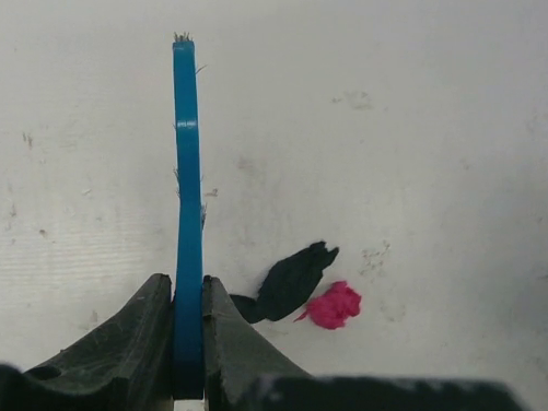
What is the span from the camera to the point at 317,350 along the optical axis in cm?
40.2

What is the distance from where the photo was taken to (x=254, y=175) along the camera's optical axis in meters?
0.410

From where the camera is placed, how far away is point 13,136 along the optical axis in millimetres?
358

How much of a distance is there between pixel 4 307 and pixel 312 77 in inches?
12.78

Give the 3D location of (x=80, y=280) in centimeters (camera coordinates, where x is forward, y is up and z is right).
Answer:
(35.7, -5.9, -15.4)

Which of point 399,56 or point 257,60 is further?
point 399,56

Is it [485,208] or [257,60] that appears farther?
[485,208]

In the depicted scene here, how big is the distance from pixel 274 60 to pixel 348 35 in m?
0.076

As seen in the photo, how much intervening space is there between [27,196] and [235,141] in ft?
0.582

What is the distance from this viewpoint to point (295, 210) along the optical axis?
41.5 centimetres

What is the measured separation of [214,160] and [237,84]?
7.1 centimetres

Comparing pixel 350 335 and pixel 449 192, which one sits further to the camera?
pixel 449 192

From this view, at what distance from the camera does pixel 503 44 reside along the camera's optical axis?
0.499 meters

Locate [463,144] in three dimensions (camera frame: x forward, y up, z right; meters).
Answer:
(0.470, 0.055, 0.172)

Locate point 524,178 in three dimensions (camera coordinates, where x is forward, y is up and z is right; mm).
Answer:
(483, 24, 232)

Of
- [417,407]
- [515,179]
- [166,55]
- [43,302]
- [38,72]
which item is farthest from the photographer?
[515,179]

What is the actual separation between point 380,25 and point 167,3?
0.197 m

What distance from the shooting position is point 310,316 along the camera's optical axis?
1.326ft

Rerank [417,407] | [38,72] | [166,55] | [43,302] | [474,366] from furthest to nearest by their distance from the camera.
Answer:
1. [474,366]
2. [166,55]
3. [38,72]
4. [43,302]
5. [417,407]

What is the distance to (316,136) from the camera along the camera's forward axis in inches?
16.96

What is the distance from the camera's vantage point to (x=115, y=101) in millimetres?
386

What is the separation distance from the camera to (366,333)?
416 mm

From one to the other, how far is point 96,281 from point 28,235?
0.213ft
